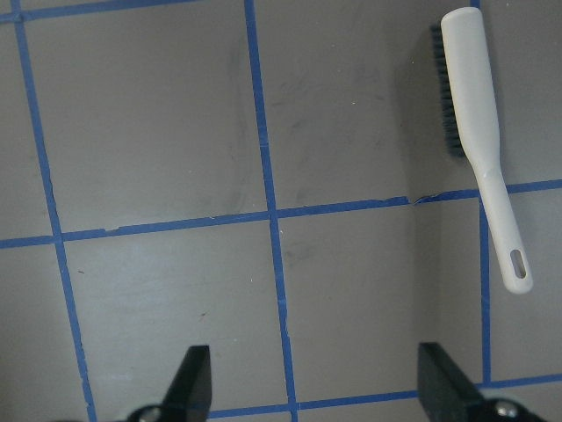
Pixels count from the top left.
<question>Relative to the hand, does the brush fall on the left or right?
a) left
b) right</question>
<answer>b)</answer>
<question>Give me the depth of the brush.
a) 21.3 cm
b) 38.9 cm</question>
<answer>b)</answer>
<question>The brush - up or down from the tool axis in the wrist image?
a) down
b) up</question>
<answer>b)</answer>
